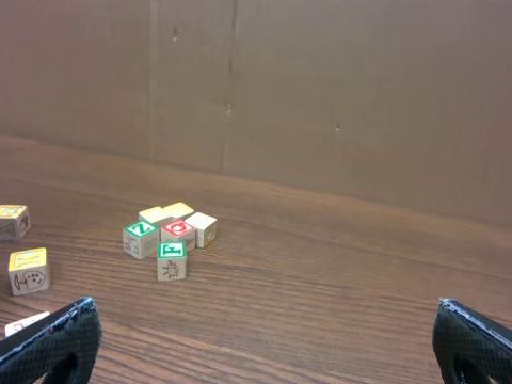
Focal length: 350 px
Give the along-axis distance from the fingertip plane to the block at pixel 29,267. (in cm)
About 19.2 cm along the axis.
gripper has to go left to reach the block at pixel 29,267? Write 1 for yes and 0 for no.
1
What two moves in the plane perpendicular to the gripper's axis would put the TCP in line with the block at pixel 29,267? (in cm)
Move the gripper 22.5 cm to the left and 13.0 cm down.
